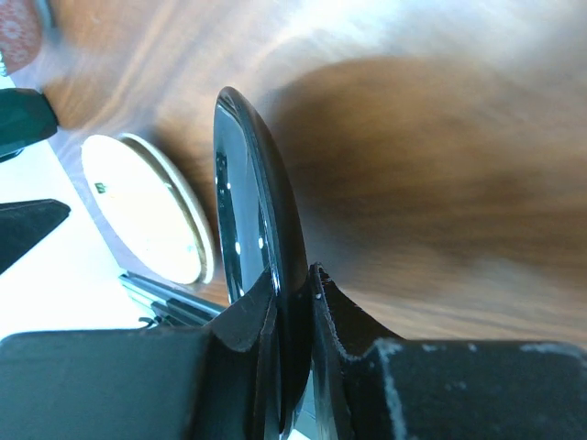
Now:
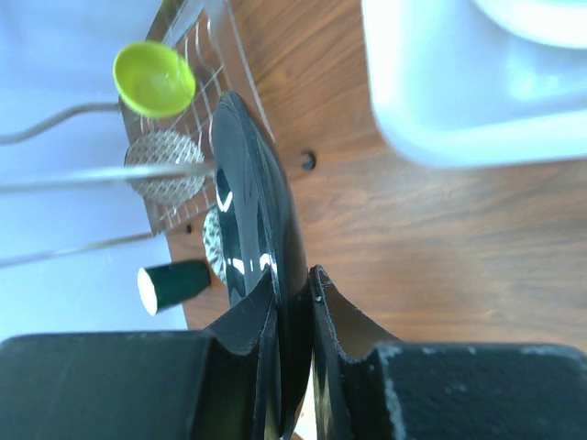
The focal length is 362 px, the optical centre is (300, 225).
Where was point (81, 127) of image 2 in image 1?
out of view
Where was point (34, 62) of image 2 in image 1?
out of view
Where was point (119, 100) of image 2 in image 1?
out of view
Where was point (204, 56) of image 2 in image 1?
out of view
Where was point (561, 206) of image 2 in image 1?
out of view
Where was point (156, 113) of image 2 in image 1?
out of view
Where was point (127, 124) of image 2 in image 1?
out of view
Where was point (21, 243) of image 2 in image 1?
out of view
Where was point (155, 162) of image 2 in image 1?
out of view
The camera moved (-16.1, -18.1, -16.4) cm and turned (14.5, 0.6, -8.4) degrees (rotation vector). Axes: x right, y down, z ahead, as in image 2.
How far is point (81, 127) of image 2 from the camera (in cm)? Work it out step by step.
Same point in image 1: out of view, so can't triangulate
Depth by eye ≈ 72.9 cm
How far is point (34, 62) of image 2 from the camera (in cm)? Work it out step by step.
Same point in image 1: out of view, so can't triangulate
Depth by eye ≈ 61.0 cm
